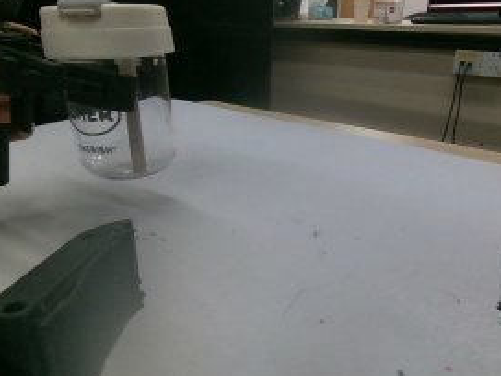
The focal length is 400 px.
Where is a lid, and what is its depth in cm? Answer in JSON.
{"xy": [94, 28], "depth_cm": 23.6}
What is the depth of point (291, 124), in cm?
52.9
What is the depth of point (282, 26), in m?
1.634
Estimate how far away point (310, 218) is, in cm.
30.6
